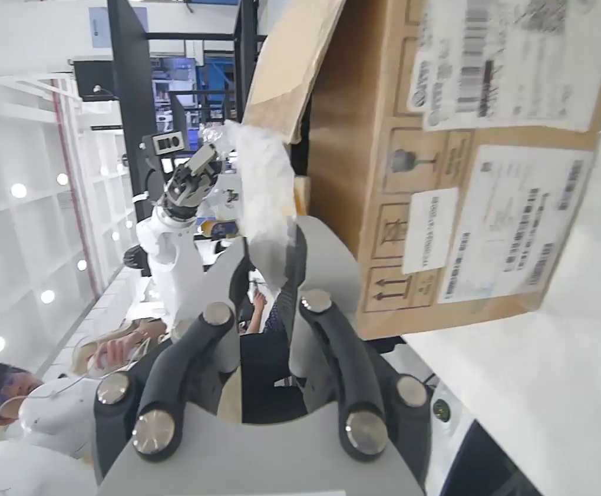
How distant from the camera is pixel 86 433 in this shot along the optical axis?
454 mm

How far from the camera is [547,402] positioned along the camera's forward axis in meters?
0.234

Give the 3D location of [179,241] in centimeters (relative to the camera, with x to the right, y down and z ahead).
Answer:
(-23.8, -0.6, 53.9)

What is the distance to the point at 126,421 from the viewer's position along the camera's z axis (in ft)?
0.208

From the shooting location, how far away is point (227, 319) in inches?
3.23

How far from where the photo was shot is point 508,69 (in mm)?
137

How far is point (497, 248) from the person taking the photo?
191mm

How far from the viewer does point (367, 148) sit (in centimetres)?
14.4

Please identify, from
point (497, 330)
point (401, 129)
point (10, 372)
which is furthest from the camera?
point (10, 372)

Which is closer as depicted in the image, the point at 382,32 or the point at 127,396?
the point at 127,396

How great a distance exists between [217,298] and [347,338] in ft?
0.141

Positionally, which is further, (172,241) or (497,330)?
(172,241)

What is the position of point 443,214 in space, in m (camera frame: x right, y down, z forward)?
(0.082, -0.018, 0.167)

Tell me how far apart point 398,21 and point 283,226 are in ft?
0.340

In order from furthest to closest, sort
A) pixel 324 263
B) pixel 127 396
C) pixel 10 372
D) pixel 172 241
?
pixel 10 372, pixel 172 241, pixel 324 263, pixel 127 396

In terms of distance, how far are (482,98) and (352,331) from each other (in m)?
0.140

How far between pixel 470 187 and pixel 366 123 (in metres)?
0.072

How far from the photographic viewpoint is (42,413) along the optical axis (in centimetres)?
41.9

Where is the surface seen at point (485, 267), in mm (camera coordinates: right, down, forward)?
(122, 14, 196)

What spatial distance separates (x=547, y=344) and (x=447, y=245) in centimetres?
13.7

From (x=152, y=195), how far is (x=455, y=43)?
0.486 metres

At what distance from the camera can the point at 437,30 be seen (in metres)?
0.121
